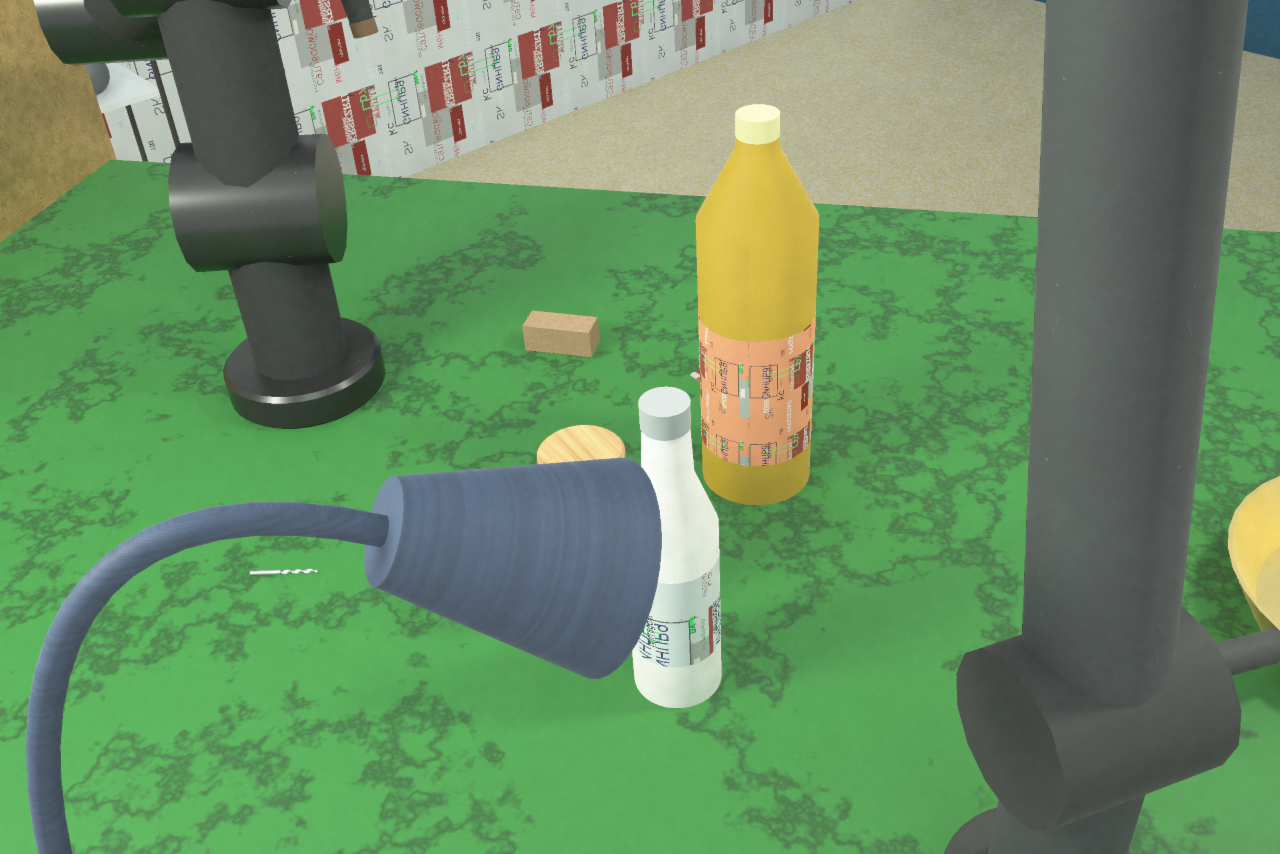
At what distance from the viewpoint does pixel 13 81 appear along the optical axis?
4.675ft

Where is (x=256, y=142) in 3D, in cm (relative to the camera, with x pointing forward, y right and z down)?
(97.8, -30.3, -22.4)

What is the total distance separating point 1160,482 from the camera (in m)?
0.49

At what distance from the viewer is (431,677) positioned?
862mm

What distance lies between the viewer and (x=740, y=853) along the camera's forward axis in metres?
0.74

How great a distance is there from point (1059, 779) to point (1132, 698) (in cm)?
4.8

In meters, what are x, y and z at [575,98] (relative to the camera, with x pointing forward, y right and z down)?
(3.686, -0.192, -0.977)

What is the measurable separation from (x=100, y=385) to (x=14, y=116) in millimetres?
458

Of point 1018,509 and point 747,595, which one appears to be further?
point 1018,509

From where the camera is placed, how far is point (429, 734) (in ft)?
2.70

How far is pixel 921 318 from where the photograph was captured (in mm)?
1198

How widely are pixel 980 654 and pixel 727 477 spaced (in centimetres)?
42.2

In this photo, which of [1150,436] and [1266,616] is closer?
[1150,436]

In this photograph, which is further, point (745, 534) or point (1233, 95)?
point (745, 534)

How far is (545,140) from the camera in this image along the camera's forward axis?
354.2 cm

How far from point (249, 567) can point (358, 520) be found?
1.882 ft

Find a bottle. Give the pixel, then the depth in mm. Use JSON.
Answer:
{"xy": [757, 318], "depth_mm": 886}

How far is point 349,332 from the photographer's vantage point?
3.825 ft
